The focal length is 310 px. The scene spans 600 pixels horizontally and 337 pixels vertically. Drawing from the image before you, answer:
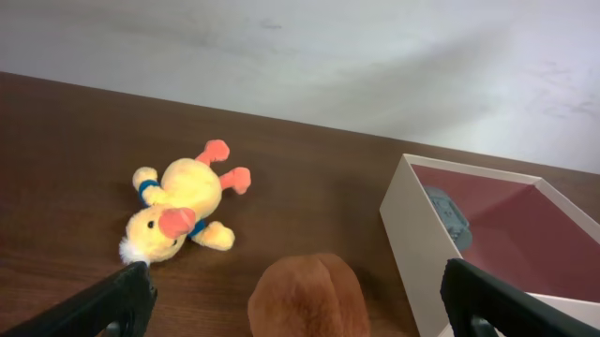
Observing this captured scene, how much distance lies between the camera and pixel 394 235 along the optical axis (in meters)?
0.363

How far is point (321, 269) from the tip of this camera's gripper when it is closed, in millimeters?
113

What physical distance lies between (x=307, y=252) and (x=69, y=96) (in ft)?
1.661

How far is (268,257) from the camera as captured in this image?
314mm

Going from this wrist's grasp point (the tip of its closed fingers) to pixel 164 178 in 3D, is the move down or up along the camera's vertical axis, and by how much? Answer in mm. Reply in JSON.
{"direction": "up", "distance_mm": 25}

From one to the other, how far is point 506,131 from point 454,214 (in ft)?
1.496

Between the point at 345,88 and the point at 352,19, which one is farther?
the point at 345,88

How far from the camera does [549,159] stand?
27.18 inches

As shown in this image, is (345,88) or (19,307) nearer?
(19,307)

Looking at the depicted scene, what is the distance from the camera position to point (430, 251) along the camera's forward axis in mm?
279

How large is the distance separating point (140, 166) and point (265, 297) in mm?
286

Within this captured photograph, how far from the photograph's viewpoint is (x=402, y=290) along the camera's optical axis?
1.023ft

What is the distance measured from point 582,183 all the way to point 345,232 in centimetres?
61.8

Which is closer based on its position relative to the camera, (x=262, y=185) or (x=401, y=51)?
(x=262, y=185)

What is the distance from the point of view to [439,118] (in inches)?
24.92

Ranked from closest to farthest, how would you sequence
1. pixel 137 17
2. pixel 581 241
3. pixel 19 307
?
pixel 19 307, pixel 581 241, pixel 137 17

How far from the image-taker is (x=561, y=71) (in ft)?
1.924

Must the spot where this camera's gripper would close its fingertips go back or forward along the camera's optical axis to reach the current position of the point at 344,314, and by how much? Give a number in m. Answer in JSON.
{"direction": "forward", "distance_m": 0.088}

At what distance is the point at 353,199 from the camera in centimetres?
43.1

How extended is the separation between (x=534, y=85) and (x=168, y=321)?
28.90 inches

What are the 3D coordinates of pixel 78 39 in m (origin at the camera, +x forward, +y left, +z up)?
(0.538, 0.399, 0.232)

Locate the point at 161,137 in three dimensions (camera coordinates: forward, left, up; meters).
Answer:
(0.473, 0.218, 0.050)

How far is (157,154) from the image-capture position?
0.432 metres

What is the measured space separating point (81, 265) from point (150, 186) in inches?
3.46

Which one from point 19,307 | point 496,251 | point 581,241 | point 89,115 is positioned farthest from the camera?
point 89,115

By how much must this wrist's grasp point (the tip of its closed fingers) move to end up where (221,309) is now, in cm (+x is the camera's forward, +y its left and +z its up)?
(16.2, 6.7, -8.5)

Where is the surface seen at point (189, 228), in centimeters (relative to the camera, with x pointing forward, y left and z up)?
(26.7, 9.8, -5.2)
